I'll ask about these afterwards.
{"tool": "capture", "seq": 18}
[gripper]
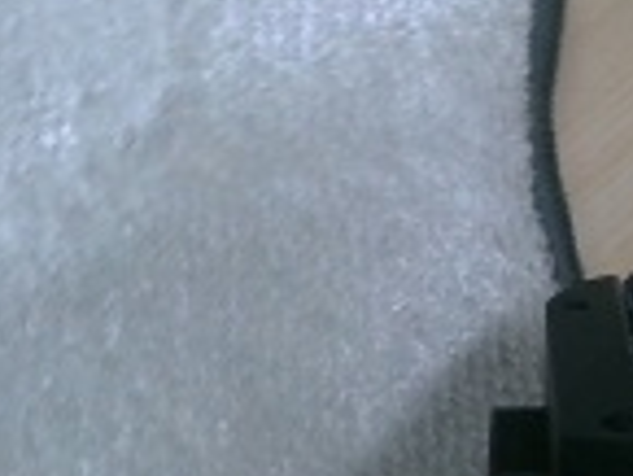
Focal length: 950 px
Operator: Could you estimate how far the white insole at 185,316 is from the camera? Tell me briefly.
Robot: Estimated at 13.4cm.
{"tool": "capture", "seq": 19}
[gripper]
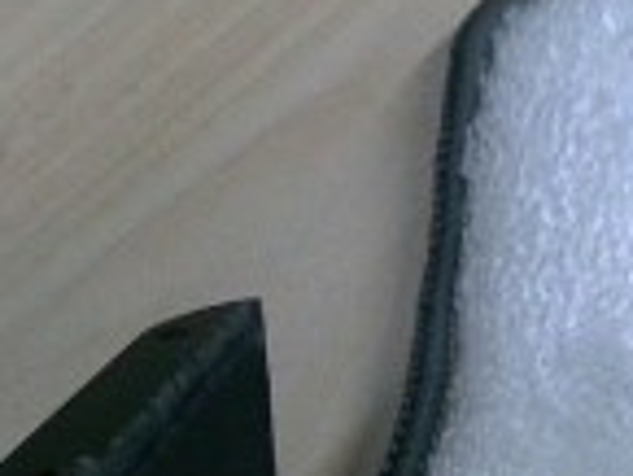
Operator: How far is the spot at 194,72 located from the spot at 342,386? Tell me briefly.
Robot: roughly 5.4cm
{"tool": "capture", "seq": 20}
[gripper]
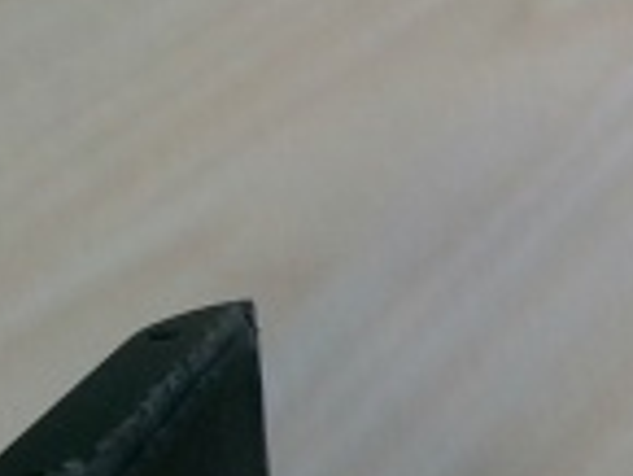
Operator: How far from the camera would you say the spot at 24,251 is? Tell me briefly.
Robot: Estimated at 16.0cm.
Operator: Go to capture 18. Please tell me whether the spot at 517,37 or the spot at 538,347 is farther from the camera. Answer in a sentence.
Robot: The farther one is the spot at 517,37.
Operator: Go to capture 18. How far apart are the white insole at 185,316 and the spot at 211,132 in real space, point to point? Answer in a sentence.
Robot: It's about 2.8cm.
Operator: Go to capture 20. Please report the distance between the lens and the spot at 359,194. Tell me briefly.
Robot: Maybe 15.6cm.
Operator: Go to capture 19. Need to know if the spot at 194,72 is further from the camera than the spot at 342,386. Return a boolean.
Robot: true
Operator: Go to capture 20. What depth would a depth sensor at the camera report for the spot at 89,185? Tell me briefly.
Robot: Somewhere near 16.5cm.
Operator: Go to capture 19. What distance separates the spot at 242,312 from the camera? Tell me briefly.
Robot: 9.3cm, roughly.
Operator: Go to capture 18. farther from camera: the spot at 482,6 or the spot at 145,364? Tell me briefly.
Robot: The spot at 482,6, by depth.
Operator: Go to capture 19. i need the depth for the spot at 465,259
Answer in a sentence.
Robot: That's 13.1cm.
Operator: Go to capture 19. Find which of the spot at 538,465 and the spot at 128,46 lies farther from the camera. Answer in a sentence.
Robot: I think the spot at 128,46.
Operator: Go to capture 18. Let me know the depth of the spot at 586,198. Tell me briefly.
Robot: Maybe 13.8cm.
